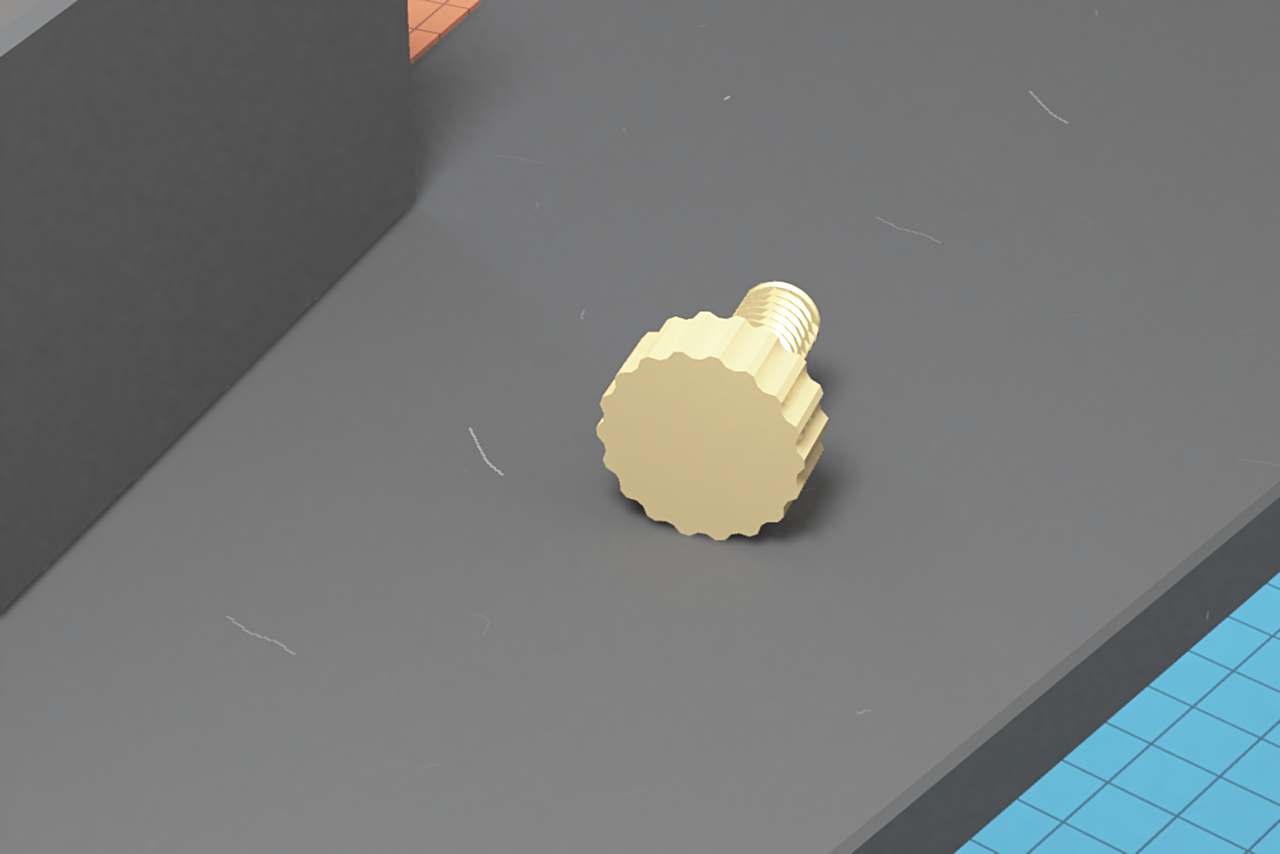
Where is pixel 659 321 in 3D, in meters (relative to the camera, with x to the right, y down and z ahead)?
(0.005, -0.026, 0.755)

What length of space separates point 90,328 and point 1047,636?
0.22m

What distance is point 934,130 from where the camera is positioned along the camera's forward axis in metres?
0.84

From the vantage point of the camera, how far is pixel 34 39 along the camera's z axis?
0.61m

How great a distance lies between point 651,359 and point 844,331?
0.11 meters

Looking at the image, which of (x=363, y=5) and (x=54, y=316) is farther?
(x=363, y=5)

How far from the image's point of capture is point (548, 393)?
2.383ft

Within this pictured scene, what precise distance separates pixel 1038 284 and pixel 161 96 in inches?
9.23

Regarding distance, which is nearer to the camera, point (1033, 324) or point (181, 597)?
point (181, 597)

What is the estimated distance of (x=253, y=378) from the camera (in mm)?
732

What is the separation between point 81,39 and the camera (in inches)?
24.78

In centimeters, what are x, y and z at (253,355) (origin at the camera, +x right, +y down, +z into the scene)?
(-9.4, -1.7, 73.4)

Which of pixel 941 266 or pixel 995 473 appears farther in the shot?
pixel 941 266

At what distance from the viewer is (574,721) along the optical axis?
0.62 meters

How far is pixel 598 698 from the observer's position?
0.63 m

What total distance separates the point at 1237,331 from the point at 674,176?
0.16m

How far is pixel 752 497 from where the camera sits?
0.67m

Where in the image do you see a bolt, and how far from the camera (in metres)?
[719, 415], 0.656 metres
